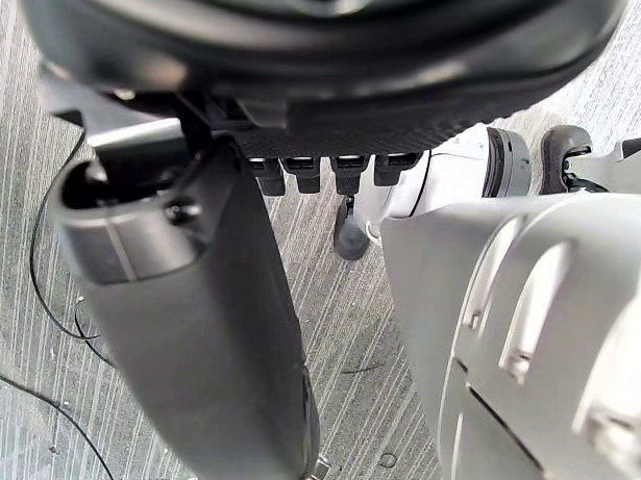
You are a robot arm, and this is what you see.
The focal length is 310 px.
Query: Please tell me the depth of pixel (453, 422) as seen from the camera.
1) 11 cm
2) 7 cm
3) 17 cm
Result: 1
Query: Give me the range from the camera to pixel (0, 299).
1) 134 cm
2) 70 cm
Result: 2
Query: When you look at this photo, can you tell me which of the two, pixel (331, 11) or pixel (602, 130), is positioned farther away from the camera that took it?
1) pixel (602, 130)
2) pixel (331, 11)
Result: 1
